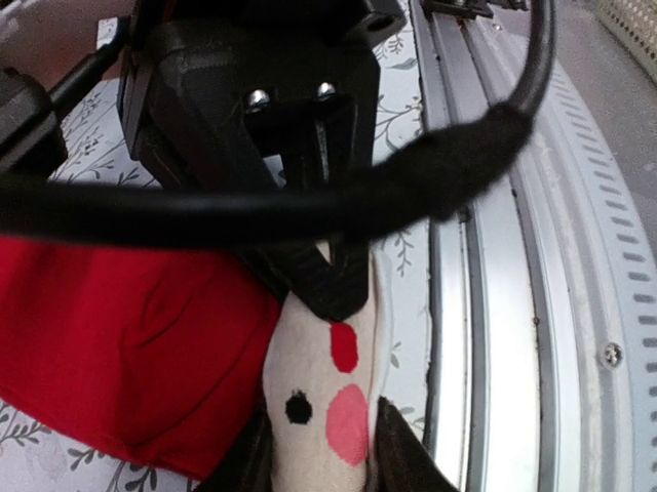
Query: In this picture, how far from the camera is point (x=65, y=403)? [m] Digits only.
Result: 0.093
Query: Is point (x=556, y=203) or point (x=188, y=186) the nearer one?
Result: point (x=188, y=186)
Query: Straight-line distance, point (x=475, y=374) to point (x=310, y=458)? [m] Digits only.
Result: 0.065
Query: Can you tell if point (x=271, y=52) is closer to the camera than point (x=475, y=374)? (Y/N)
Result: Y.
